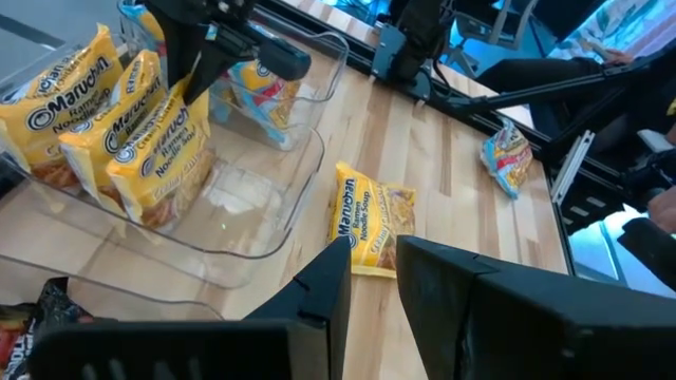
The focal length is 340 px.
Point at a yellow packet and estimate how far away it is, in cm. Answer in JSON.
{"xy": [374, 216], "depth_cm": 43.5}
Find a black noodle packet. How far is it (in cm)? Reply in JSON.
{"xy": [57, 311], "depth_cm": 21.5}
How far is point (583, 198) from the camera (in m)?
0.788
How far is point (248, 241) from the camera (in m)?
0.388
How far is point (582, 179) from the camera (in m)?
0.749
